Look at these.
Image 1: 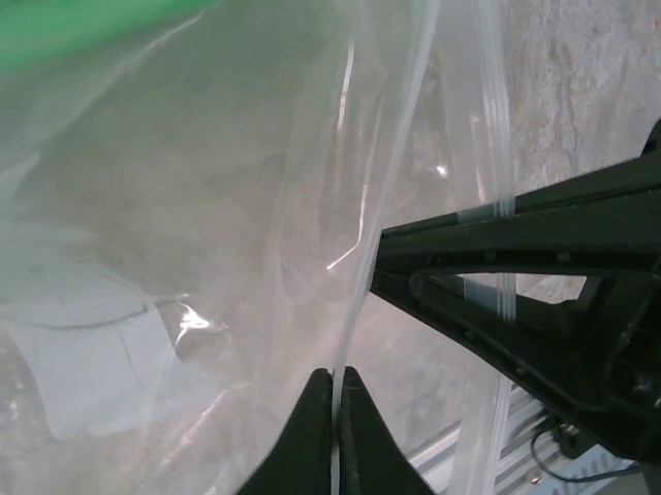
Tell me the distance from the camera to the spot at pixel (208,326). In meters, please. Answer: about 0.239 meters
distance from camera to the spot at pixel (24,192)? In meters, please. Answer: about 0.205 meters
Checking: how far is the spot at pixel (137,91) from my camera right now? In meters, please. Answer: about 0.216 meters
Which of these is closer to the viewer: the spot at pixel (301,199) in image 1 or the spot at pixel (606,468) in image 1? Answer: the spot at pixel (301,199) in image 1
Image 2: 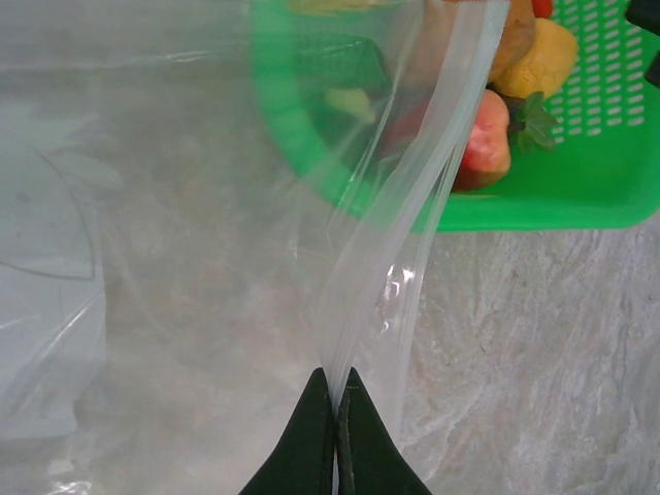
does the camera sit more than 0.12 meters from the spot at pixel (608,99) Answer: yes
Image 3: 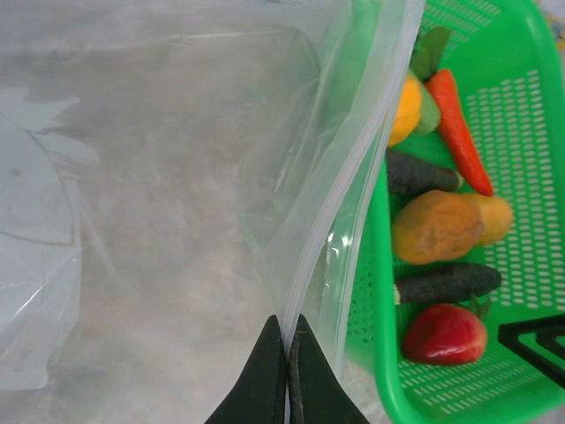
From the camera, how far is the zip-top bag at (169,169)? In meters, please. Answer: about 0.252 meters
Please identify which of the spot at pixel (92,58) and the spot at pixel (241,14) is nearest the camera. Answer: the spot at pixel (92,58)
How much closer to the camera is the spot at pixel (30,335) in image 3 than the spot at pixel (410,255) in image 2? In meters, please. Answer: 0.074 meters
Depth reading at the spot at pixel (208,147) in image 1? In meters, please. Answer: about 0.229 meters
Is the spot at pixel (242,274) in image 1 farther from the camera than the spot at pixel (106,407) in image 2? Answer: yes
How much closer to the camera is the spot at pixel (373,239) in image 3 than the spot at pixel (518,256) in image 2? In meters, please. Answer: 0.102 meters
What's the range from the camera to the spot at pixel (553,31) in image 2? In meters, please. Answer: about 0.257 meters
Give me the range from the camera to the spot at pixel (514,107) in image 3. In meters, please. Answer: about 0.376 meters
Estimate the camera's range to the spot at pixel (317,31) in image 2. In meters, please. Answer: about 0.250 meters
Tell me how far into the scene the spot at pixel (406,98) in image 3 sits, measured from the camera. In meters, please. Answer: about 0.276 meters
